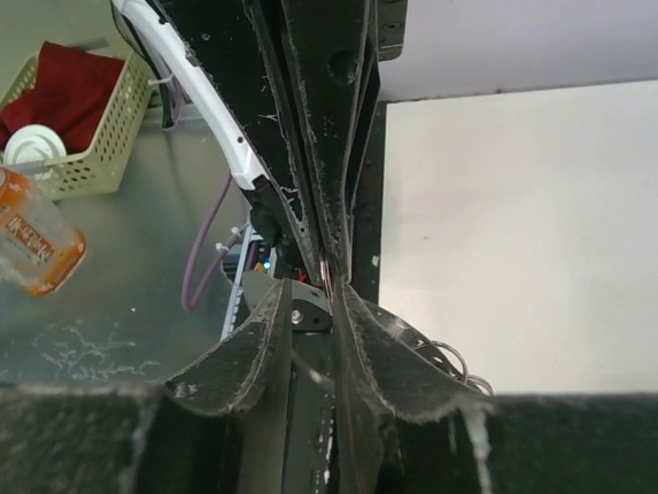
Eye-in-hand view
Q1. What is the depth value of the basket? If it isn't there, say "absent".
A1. 74.0 centimetres

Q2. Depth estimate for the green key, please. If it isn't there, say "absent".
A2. absent

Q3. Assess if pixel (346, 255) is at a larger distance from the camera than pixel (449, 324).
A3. no

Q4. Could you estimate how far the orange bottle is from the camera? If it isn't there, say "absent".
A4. 51.9 centimetres

